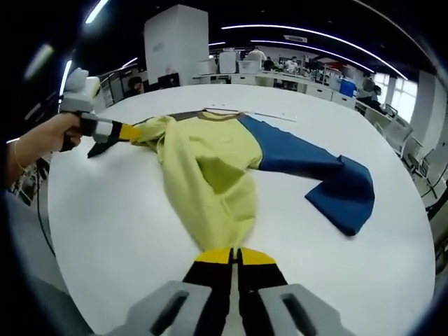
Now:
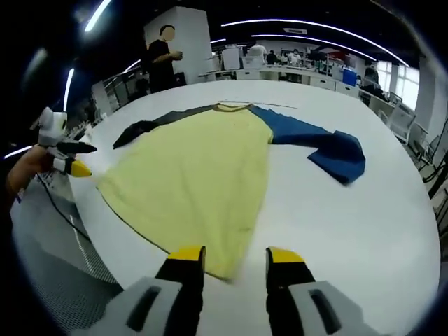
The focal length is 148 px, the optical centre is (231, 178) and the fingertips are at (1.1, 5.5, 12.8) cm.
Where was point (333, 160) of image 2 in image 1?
[337, 200]
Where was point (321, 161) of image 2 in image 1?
[322, 202]
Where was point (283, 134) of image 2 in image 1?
[276, 154]
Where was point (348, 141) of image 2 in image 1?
[358, 174]
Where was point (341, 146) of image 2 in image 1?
[349, 181]
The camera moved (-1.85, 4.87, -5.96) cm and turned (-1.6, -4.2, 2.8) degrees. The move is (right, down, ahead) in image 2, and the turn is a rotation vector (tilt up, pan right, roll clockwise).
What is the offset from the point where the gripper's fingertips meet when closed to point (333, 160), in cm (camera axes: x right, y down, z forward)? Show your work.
Match in image 1: (337, 200)
Lens distortion: too large to triangulate
Depth by eye ≈ 21.6 cm
Right of the camera ≈ 18.1 cm
Down from the camera ≈ -3.2 cm
From the fingertips = (right, down, depth) - fingertips = (18.1, -3.2, 21.6) - (1.1, 5.5, 12.8) = (17.0, -8.7, 8.8) cm
Between the fingers? no
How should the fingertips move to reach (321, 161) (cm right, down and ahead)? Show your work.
Match in image 1: (322, 202)
Lens distortion: too large to triangulate
Depth by eye ≈ 21.6 cm
Right of the camera ≈ 15.2 cm
Down from the camera ≈ -2.9 cm
From the fingertips = (right, down, depth) - fingertips = (15.2, -2.9, 21.6) - (1.1, 5.5, 12.8) = (14.1, -8.4, 8.8) cm
Between the fingers? no
